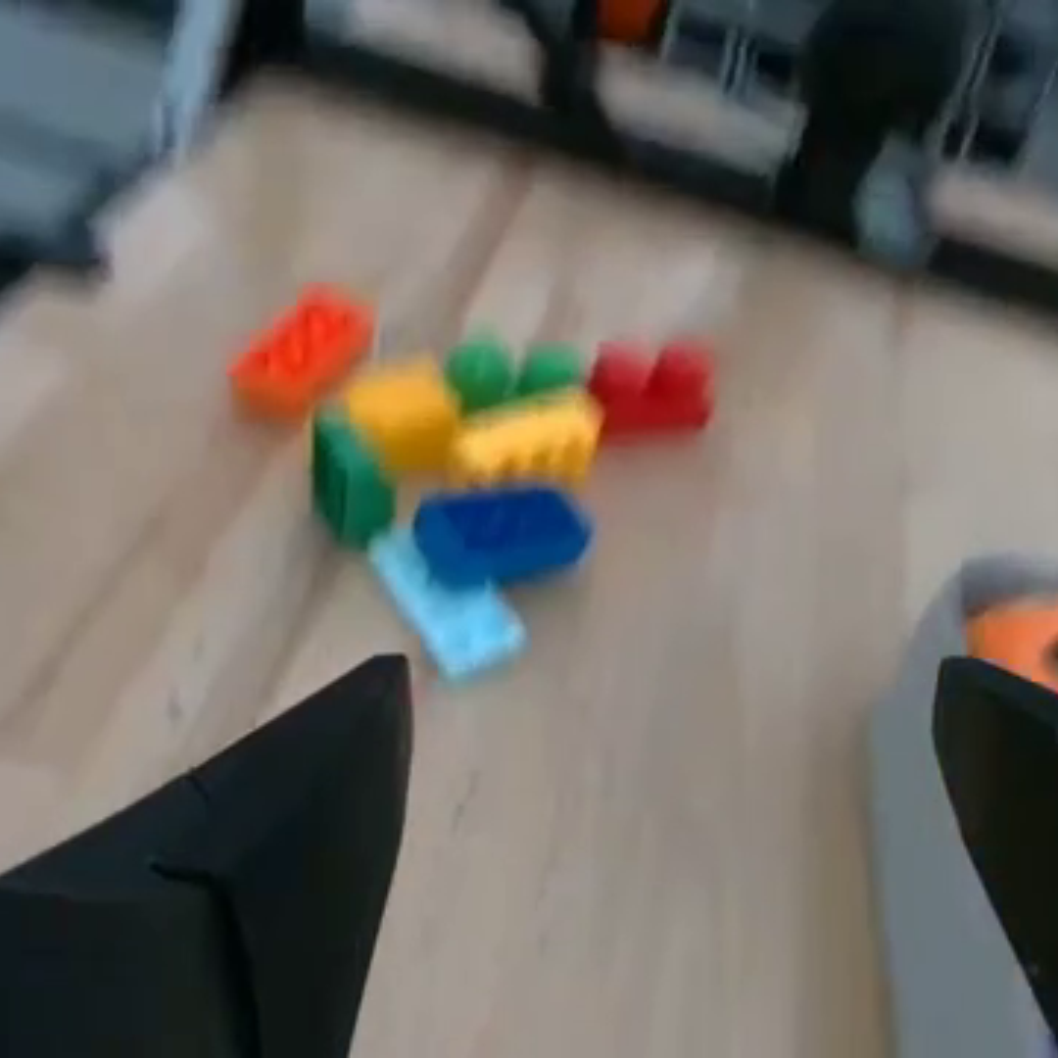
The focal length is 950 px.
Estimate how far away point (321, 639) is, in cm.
34.1
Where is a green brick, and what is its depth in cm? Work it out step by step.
Position in the image: (354, 495)
Edges: (312, 425), (375, 534)
Size in pixels = √((375 − 312)² + (534 − 425)²) = 126 px
Real size ≈ 4.7 cm
Depth = focal length × real size / size in pixels = 950 × 4.7 / 126 = 35.4 cm
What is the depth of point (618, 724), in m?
0.347
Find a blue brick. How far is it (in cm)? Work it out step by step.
Position in the image: (498, 533)
Edges: (419, 544), (588, 527)
Size in pixels = √((588 − 419)² + (544 − 527)²) = 170 px
Real size ≈ 6.6 cm
Depth = focal length × real size / size in pixels = 950 × 6.6 / 170 = 36.9 cm
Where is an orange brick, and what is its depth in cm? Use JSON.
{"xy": [301, 354], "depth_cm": 40.6}
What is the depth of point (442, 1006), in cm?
27.0
